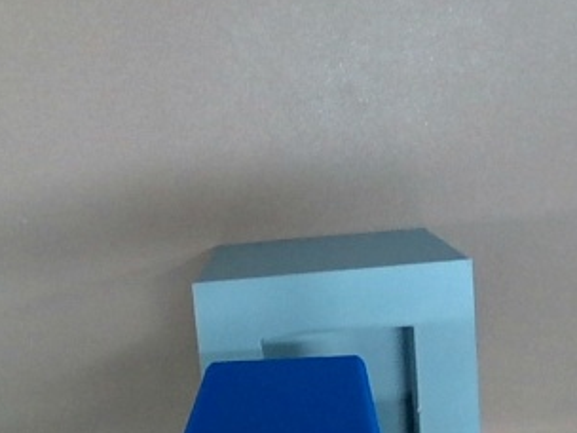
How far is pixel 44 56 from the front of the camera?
298 millimetres

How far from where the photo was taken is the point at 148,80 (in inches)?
11.79

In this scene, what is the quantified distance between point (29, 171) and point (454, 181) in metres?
0.175

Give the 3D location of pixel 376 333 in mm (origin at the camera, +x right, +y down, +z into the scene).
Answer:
(29, 38, 236)

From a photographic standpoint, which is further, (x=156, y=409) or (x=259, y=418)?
(x=156, y=409)

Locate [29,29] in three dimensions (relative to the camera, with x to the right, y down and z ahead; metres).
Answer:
(-0.102, -0.074, 0.297)

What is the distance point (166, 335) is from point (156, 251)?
3.6 centimetres

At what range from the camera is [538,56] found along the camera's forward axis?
0.978 ft

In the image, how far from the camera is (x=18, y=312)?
1.019 ft

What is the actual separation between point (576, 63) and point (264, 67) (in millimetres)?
129

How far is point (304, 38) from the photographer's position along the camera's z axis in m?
0.297

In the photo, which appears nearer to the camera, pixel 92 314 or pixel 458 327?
pixel 458 327

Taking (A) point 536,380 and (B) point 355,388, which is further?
(A) point 536,380

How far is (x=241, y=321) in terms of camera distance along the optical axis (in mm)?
228

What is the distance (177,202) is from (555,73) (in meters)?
0.165

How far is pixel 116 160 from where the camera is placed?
303mm

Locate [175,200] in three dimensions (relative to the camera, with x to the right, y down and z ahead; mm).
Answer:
(-46, -7, 305)

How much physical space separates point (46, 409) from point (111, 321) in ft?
0.156

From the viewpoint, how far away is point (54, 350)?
1.025 ft

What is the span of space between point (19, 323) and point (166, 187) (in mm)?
85

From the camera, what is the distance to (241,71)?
0.299 m

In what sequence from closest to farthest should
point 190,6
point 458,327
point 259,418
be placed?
point 259,418 < point 458,327 < point 190,6

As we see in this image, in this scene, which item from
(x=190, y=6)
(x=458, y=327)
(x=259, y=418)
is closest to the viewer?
(x=259, y=418)
